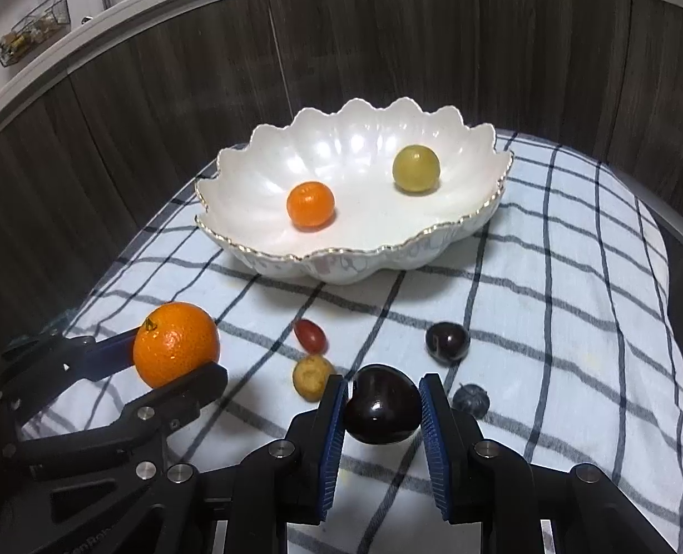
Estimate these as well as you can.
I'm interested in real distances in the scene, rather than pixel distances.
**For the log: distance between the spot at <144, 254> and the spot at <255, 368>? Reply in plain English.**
A straight line from the spot at <144, 254> to the spot at <255, 368> would be 0.227 m long.

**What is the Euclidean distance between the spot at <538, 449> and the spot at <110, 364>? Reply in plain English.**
Measured in 3D, the distance from the spot at <538, 449> to the spot at <110, 364> is 0.232 m.

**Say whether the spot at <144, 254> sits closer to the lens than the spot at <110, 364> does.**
no

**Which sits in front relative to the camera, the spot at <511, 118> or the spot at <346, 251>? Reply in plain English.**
Between the spot at <511, 118> and the spot at <346, 251>, the one more in the foreground is the spot at <346, 251>.

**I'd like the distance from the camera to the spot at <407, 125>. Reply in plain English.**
The spot at <407, 125> appears at a camera distance of 0.362 m.

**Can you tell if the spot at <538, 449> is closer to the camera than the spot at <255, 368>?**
yes

